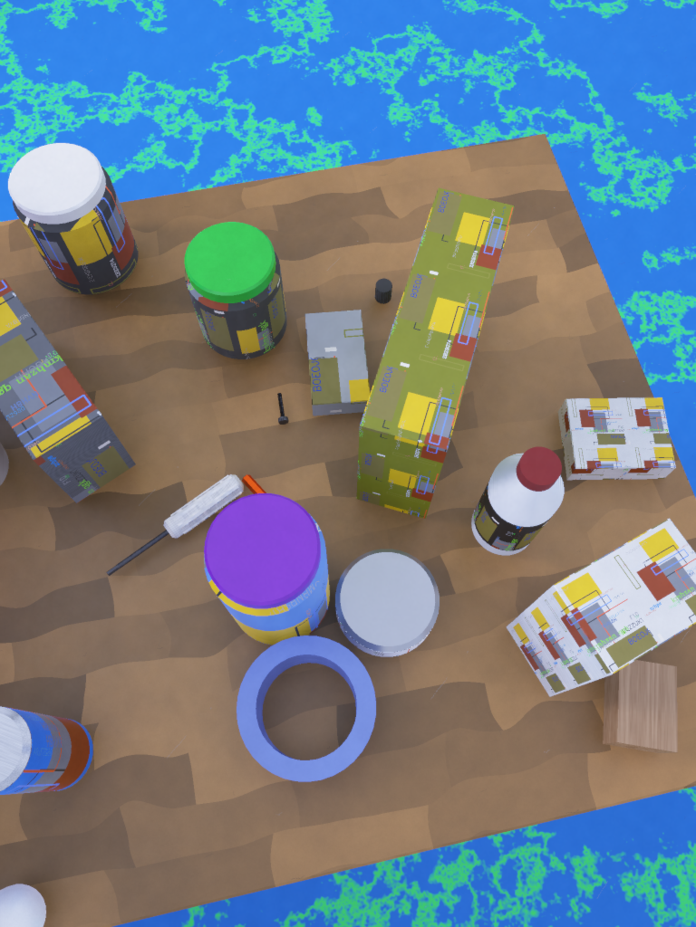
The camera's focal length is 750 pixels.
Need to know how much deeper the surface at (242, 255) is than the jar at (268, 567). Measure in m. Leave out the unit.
0.151
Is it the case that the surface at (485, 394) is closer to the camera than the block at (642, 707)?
No
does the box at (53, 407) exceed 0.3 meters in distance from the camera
Yes
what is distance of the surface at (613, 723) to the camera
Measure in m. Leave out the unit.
0.578
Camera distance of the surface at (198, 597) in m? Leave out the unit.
0.640
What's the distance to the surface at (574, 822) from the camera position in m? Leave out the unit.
1.232
